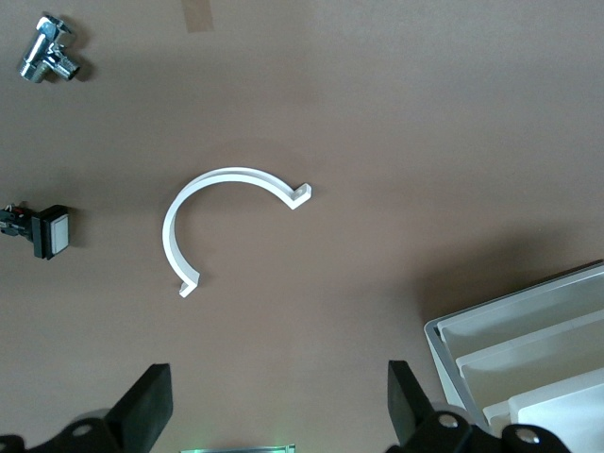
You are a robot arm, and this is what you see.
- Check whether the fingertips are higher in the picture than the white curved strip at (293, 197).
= No
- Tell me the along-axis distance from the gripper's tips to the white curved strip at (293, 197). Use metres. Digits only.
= 0.231
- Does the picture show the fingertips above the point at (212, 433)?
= Yes
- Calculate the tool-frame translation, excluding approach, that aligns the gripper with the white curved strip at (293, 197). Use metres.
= left: 0.003; up: 0.077
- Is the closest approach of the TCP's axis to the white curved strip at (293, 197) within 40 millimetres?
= No
